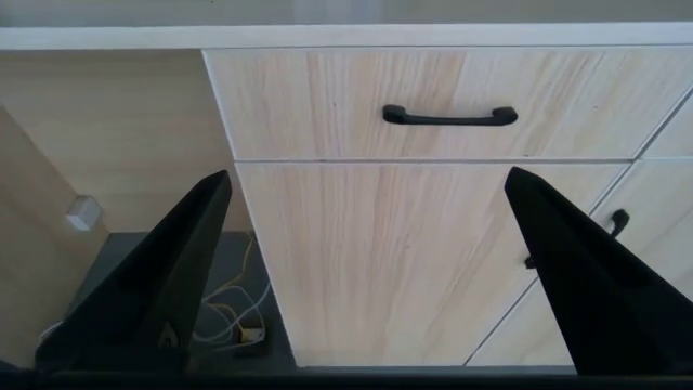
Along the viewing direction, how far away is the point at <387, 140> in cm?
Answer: 38.8
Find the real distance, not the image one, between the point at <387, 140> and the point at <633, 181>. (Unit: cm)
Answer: 36.8
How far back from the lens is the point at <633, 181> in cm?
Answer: 48.3
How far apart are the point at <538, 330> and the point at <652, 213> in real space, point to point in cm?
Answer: 39.3
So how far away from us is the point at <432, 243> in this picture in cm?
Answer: 57.1
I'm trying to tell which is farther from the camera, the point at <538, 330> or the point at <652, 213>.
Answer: point at <538, 330>
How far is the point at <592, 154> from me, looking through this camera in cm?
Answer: 43.0
